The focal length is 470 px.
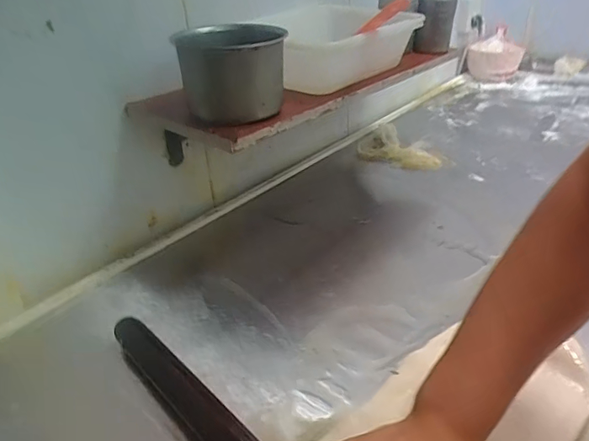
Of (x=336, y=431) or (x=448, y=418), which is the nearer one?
(x=448, y=418)

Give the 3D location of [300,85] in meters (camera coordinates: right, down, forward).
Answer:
(0.008, -0.179, 0.623)

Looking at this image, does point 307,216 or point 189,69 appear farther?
point 307,216

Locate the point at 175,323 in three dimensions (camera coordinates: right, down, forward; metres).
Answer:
(-0.139, 0.120, 0.549)

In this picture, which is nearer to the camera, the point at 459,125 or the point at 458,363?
the point at 458,363

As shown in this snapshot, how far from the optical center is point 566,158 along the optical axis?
892 millimetres

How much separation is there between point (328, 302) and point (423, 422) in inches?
9.48

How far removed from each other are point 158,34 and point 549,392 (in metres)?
0.632

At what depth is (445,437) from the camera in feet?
1.096

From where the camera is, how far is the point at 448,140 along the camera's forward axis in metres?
1.017

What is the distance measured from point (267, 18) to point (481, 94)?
782 millimetres

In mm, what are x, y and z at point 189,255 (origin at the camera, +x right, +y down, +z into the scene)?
(-150, 50, 674)

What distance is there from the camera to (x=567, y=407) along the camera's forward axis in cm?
43.0

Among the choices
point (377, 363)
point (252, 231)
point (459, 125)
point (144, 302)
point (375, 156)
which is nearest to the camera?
point (377, 363)

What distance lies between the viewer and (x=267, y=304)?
580 mm

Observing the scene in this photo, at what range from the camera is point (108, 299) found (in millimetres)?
610

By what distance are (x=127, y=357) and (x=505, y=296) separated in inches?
14.46

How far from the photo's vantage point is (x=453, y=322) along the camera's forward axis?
0.529 metres

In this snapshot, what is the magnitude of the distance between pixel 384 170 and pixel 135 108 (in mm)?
472

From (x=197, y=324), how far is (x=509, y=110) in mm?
989

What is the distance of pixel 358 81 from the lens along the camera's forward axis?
712 millimetres

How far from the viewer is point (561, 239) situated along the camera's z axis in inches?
13.15

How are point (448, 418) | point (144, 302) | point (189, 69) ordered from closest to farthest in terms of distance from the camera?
point (448, 418)
point (189, 69)
point (144, 302)
